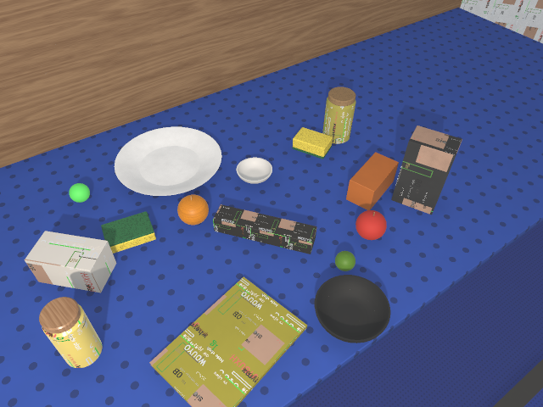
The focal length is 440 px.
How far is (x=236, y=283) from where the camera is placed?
0.838 meters

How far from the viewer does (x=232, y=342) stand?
755 mm

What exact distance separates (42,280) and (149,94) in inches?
22.39

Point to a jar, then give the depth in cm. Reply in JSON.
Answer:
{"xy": [70, 331], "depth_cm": 65.4}

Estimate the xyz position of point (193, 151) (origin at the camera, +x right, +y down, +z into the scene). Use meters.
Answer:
(-0.195, -0.131, 1.114)

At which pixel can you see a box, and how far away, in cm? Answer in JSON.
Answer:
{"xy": [71, 261], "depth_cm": 79.2}

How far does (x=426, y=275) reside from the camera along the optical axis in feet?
2.846

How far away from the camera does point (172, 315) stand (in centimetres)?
80.1

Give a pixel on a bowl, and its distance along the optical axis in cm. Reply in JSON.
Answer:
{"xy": [254, 170], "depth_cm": 106.8}

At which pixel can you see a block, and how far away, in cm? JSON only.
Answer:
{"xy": [372, 181], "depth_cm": 96.2}

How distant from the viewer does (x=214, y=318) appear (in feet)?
2.582

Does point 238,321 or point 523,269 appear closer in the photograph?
point 238,321

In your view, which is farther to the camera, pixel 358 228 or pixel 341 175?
pixel 341 175

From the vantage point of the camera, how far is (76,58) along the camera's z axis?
101.8cm

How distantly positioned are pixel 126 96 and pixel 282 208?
0.520 meters

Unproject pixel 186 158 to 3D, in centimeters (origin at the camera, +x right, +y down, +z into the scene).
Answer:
(-21.1, -11.0, 109.4)

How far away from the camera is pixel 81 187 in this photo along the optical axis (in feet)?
3.174

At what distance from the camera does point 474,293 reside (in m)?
1.873

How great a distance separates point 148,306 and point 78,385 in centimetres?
16.7

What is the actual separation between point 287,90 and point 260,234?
58.7 cm

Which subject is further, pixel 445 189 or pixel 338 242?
pixel 445 189
